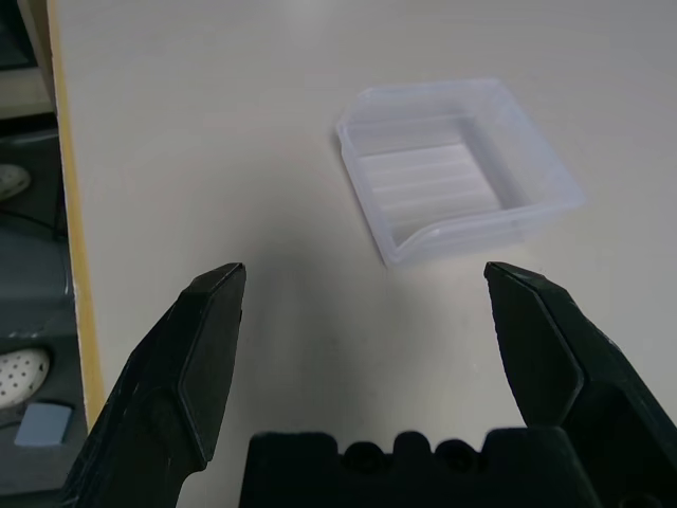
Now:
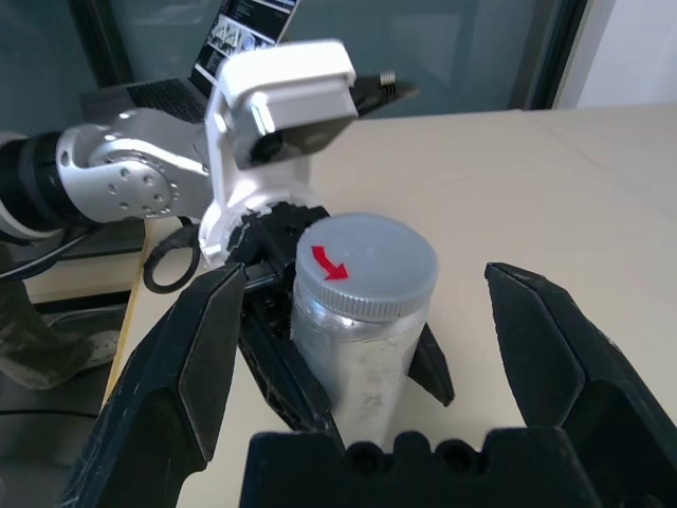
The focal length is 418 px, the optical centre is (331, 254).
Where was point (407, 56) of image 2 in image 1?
out of view
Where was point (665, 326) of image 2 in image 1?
[595, 35]
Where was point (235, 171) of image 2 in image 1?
out of view
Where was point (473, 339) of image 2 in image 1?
[435, 42]
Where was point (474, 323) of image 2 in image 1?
[434, 31]
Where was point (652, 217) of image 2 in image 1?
out of view
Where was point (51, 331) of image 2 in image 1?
out of view
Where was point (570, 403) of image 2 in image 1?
on the gripper
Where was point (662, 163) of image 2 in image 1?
out of view
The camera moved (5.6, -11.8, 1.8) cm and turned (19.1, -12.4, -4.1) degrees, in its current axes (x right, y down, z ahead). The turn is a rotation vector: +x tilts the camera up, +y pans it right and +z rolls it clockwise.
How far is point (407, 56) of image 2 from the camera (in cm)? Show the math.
Match in image 1: out of view, so can't triangulate
Estimated depth ≈ 104.0 cm
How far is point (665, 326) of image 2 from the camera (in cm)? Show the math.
Match in image 1: (595, 35)
Lens distortion: too large to triangulate
Estimated depth ≈ 34.6 cm
